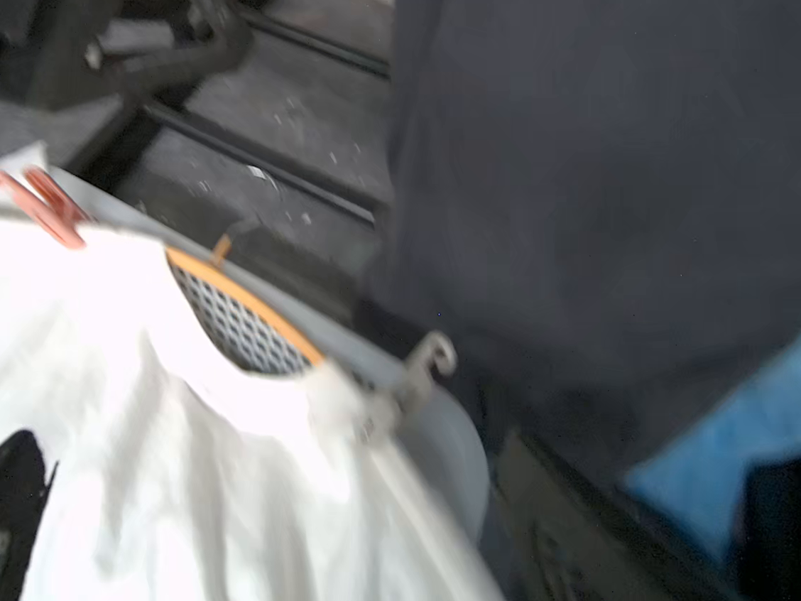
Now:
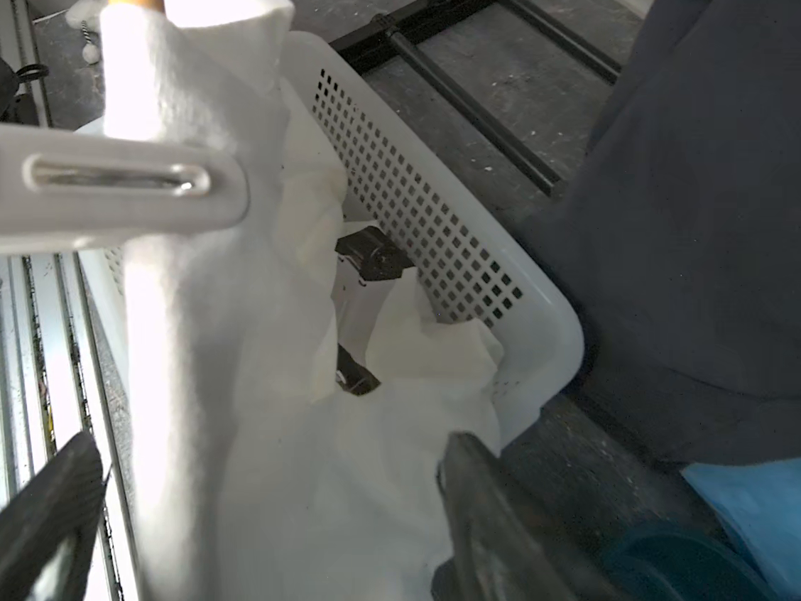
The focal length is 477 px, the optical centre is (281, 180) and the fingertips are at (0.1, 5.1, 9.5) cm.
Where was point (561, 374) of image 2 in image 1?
[479, 481]
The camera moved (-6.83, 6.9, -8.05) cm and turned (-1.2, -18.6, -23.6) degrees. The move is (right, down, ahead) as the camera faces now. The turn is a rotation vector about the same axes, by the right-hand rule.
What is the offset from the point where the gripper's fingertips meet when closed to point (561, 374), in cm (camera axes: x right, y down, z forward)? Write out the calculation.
Match in image 1: (479, 481)
Lens distortion: small
Without the rotation = (479, 481) rotated by (1.2, 18.6, 23.6) degrees = (514, 610)
Parallax in y = 610 − 374 = 236 px
Pixels from centre = 610 − 180 = 430 px
Depth = (focal length × move down − pixels from centre × move ahead) / parallax = (477 × 6.9 − 430 × (-8.05)) / 236 = (3291.3 − (-3461.5)) / 236 = 6752.8 / 236 = 28.6 cm
Right of the camera ≈ 16.9 cm
Down from the camera ≈ 10.8 cm
Offset = (right, down, depth) − fingertips = (16.9, 10.8, 28.6) − (0.1, 5.1, 9.5) = (16.8, 5.7, 19.1) cm
Between the fingers? no
